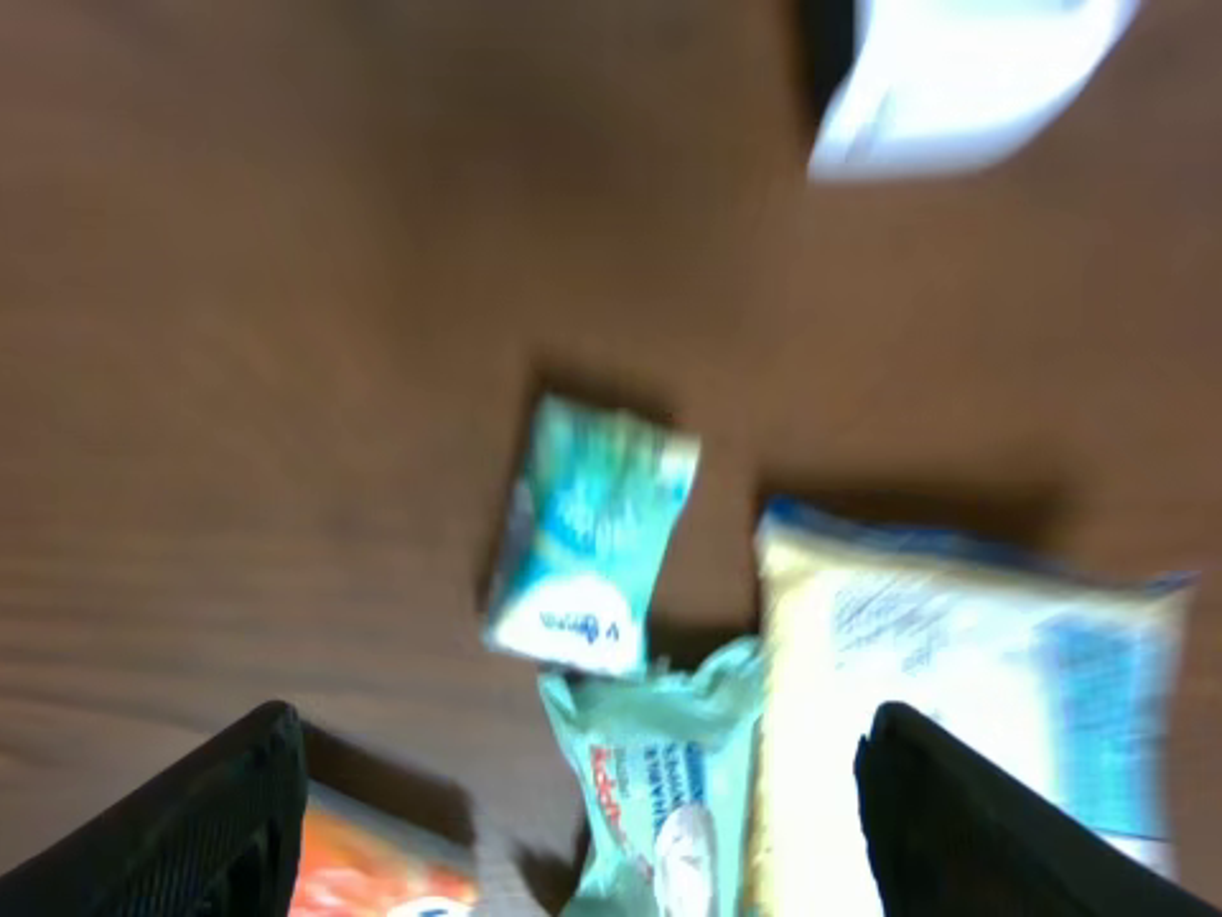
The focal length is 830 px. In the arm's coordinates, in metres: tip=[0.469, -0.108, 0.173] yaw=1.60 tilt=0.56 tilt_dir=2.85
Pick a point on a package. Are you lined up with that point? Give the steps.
Package: pixel (602, 492)
Going straight down, the gripper lands at: (465, 598)
Offset right in the image ≈ 0.037 m
Offset up in the image ≈ 0.035 m
Image right, in the arm's axes = (cos(yaw), sin(yaw)) = (cos(1.60), sin(1.60)) = (-0.029, 1.000)
Image up, in the arm's axes = (-sin(yaw), cos(yaw)) = (-1.000, -0.029)
Move = offset right · image right + offset up · image up = 0.037 · (-0.029, 1.000) + 0.035 · (-1.000, -0.029) = (-0.036, 0.036) m
New position = tip + move = (0.469, -0.108) + (-0.036, 0.036) = (0.433, -0.072) m
Distance to move = √((-0.036)² + 0.036²) = 0.051 m
Lined up (within 0.02 m)? 0.051 ≥ 0.02, so no
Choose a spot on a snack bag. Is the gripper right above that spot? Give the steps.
Snack bag: pixel (917, 615)
Going straight down, the gripper lands at: (465, 598)
Offset right in the image ≈ 0.134 m
Offset up in the image ≈ -0.001 m
Image right, in the arm's axes = (cos(yaw), sin(yaw)) = (cos(1.60), sin(1.60)) = (-0.029, 1.000)
Image up, in the arm's axes = (-sin(yaw), cos(yaw)) = (-1.000, -0.029)
Move = offset right · image right + offset up · image up = 0.134 · (-0.029, 1.000) + (-0.001) · (-1.000, -0.029) = (-0.003, 0.134) m
New position = tip + move = (0.469, -0.108) + (-0.003, 0.134) = (0.466, 0.026) m
Distance to move = √((-0.003)² + 0.134²) = 0.134 m
Lined up (within 0.02 m)? 0.134 ≥ 0.02, so no
